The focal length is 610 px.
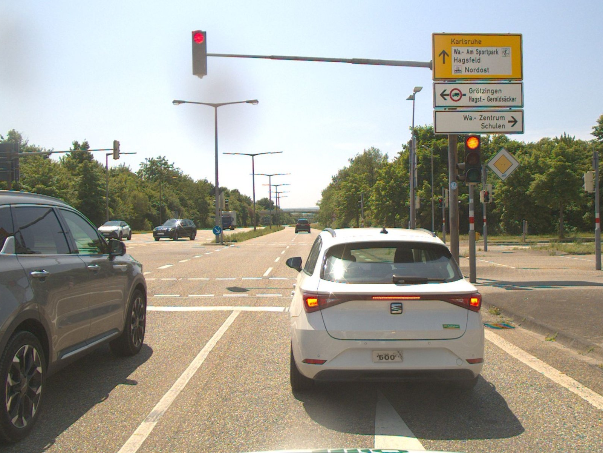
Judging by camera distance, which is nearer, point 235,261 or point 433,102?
point 433,102

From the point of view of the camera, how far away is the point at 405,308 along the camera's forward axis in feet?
15.6

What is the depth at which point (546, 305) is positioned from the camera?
9851 mm

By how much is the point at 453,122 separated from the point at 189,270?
898cm

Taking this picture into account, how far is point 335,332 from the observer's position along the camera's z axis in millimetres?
4731

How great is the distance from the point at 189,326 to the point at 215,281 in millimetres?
6759

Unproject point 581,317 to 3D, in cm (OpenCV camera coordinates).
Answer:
(402, 125, 858)

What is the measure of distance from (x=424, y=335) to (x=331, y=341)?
721mm

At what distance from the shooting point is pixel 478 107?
16.8 m

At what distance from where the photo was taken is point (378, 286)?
190 inches

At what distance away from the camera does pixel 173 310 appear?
10.7 m

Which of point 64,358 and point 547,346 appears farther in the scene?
point 547,346

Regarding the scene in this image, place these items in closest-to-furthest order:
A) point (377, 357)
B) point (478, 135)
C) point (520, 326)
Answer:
point (377, 357) < point (520, 326) < point (478, 135)

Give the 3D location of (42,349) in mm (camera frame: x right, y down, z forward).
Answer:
(-1908, 862, 4584)

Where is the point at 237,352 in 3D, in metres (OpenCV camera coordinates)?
(-0.74, 1.38, 7.06)

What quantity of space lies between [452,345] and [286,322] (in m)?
5.05

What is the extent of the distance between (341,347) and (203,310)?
20.1 ft

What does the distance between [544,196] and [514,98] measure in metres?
32.4

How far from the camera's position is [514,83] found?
16866 mm

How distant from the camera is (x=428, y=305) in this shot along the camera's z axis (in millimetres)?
4792

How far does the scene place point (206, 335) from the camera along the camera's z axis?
27.2 ft

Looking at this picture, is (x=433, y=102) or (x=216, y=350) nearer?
(x=216, y=350)

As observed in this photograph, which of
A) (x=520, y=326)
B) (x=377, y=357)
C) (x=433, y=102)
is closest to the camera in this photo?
(x=377, y=357)
